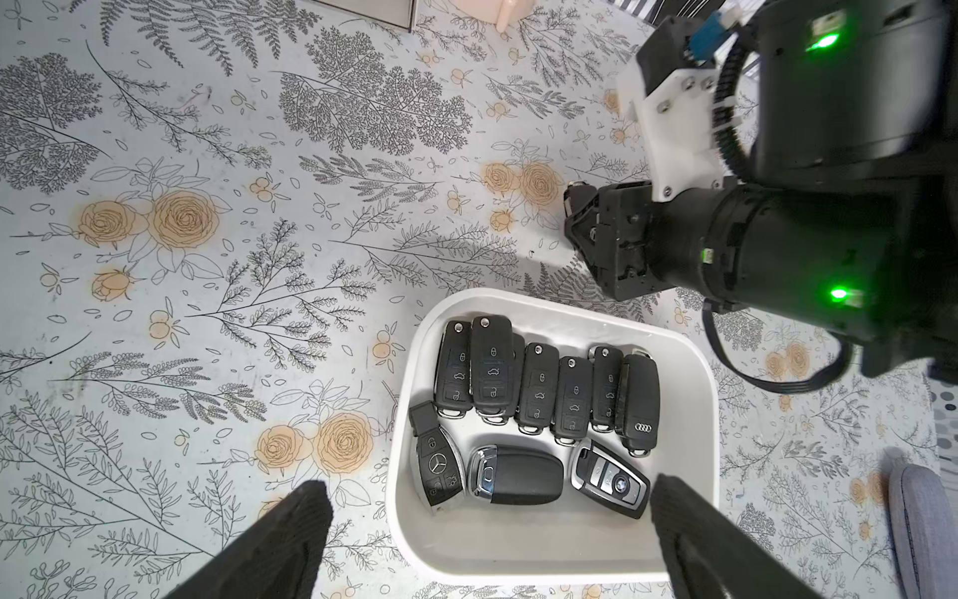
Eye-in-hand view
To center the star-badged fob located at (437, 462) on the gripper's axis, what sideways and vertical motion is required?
Move 3.4 centimeters left and 12.1 centimeters down.
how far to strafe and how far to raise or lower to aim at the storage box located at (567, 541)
Adjust 6.2 centimeters right and 17.6 centimeters down.
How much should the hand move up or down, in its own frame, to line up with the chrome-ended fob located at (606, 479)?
Move 16.5 centimeters down.
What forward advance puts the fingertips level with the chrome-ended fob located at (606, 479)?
12.8 centimeters in the pointing direction.
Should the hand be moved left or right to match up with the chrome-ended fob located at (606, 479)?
Right for the chrome-ended fob located at (606, 479).
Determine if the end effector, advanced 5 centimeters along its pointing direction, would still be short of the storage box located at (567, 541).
yep
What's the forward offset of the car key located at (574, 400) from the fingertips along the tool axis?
Around 15.6 centimeters to go.
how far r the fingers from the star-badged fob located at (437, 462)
About 16.6 centimeters.
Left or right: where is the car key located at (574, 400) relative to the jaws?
That's right.
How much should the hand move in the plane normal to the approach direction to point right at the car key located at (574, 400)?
Move the gripper 7.6 centimeters right and 11.0 centimeters down.
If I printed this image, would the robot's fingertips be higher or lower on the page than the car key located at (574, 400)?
In the image, the robot's fingertips appear lower than the car key located at (574, 400).
